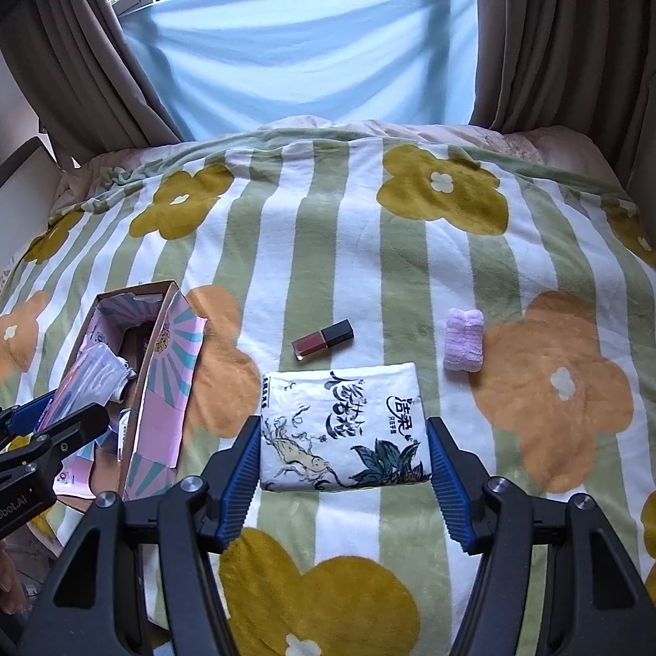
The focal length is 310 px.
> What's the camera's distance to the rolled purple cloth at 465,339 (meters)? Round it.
Approximately 0.37 m.
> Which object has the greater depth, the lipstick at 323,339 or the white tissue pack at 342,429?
Farther: the lipstick
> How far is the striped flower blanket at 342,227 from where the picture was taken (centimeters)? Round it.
47 cm from the camera.
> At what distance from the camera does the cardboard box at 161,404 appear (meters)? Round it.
Maybe 0.33 m.
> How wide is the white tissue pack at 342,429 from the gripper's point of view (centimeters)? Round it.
Around 6 cm, I'd say.
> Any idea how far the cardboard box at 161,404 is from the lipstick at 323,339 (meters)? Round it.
I get 0.23 m.
